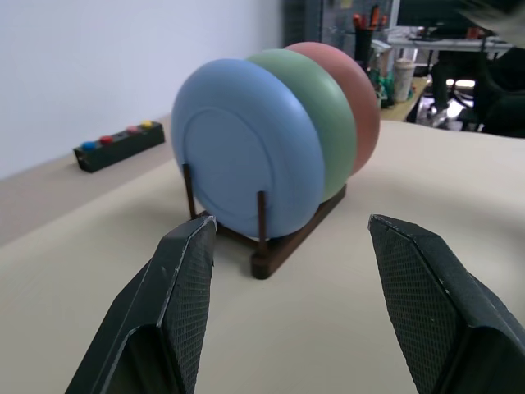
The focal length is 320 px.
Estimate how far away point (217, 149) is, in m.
0.291
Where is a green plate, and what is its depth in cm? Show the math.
Position in the image: (312, 85)
Opposite edges: (281, 49), (348, 175)
Size in the image = √((348 - 281)² + (175 - 49)²) = 143 px
Real size ≈ 13.8 cm
Depth = focal length · real size / size in the image = 320 · 13.8 / 143 = 30.9 cm
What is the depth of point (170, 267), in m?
0.068
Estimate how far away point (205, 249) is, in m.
0.090
